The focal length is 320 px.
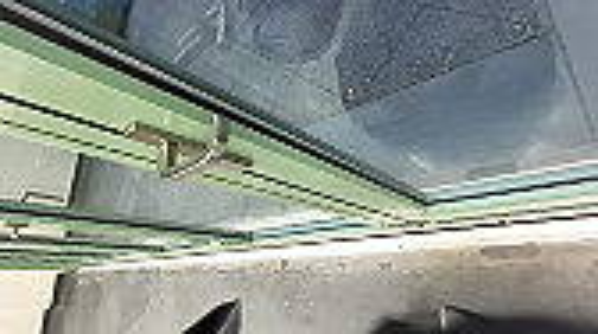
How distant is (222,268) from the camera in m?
1.940

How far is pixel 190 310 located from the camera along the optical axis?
2050 mm

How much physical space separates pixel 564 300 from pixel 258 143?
101.3cm

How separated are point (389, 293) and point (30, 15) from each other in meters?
1.284

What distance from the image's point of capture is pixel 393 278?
124.7cm

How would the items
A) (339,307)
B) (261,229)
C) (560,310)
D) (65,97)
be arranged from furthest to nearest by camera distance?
(261,229)
(339,307)
(560,310)
(65,97)

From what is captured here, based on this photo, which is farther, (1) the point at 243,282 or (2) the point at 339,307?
(1) the point at 243,282

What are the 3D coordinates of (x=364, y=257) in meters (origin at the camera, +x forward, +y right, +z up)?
(1.346, 0.278, -0.378)

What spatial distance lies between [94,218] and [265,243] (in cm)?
78.7

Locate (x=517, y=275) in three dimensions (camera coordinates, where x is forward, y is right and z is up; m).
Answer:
(0.996, 0.679, -0.335)

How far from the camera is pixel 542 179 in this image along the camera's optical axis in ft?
2.624

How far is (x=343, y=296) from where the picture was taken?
1368 mm

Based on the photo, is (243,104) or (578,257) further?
(578,257)

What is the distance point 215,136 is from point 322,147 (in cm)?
29.9

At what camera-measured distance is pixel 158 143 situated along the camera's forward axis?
429mm

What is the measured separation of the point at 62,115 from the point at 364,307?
123.5cm

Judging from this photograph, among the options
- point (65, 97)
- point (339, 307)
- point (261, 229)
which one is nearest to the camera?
point (65, 97)

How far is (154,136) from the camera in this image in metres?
0.411

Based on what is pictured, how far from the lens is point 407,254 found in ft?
4.041

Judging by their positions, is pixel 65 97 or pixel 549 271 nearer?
pixel 65 97

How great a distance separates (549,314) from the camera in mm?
922

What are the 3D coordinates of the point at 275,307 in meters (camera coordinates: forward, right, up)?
(1.597, -0.110, -0.696)

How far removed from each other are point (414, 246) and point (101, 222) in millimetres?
1170
